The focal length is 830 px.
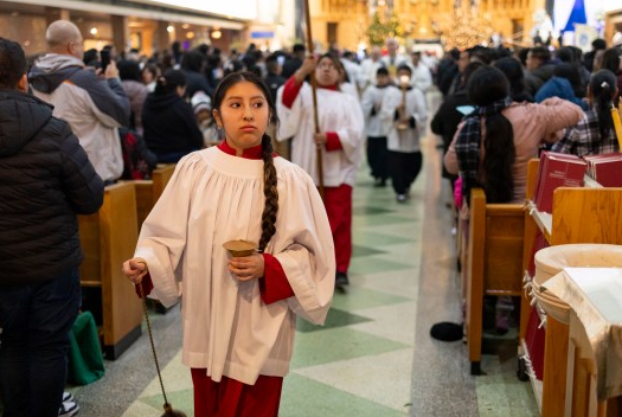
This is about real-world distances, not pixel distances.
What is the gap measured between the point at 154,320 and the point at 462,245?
216 cm

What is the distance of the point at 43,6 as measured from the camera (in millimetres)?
10809

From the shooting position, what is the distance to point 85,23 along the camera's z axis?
13439 mm

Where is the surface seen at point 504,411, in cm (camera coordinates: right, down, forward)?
(95, 100, 407)

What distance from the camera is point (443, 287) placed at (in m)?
6.21

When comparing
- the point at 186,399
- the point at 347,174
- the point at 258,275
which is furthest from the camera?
the point at 347,174

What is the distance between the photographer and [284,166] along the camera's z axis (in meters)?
2.77

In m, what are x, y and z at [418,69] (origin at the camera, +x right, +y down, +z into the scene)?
(1.85, -2.39, 14.28)

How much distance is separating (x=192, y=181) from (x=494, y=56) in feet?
19.8

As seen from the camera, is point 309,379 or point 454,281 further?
point 454,281

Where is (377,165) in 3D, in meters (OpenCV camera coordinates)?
(0.86, -0.56, 10.72)

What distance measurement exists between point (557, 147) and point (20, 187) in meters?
3.04

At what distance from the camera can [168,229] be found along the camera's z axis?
2.75 m

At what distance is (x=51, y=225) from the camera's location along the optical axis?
3424 mm

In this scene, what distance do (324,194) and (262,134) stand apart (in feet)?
10.6

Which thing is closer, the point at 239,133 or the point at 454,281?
the point at 239,133

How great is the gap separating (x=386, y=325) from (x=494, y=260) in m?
1.09

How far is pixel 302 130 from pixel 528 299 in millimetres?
2453

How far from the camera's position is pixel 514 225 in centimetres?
455

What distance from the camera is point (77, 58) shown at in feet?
16.3

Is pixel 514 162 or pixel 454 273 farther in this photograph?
pixel 454 273

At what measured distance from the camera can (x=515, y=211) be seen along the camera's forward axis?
4.50 metres

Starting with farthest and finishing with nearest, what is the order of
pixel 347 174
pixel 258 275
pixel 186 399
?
pixel 347 174 > pixel 186 399 > pixel 258 275
